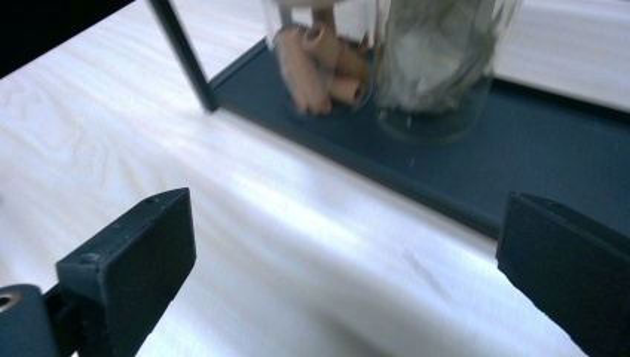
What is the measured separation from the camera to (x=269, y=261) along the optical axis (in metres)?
0.180

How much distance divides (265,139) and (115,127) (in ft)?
0.449

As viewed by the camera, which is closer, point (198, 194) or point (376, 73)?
point (376, 73)

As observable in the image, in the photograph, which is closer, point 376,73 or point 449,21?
point 449,21

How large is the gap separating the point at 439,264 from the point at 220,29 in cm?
31.4

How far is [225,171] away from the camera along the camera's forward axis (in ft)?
0.730

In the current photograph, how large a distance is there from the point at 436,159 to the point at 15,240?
0.279 meters

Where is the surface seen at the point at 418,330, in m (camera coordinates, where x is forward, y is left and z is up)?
(0.149, -0.048, -0.071)

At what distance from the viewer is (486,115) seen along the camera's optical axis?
0.199 m

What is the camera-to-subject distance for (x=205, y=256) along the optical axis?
18.7 centimetres

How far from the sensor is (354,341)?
0.493 ft

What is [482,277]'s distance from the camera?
6.22 inches

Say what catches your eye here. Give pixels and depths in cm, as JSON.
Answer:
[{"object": "taller jar", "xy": [434, 67], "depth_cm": 16.4}]

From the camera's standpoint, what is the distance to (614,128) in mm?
177

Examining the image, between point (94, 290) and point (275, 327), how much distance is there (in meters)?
0.119

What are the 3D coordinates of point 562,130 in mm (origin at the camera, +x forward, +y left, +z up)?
(183, -142, 27)

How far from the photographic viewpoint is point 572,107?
18.6 centimetres

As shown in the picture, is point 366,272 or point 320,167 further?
point 320,167
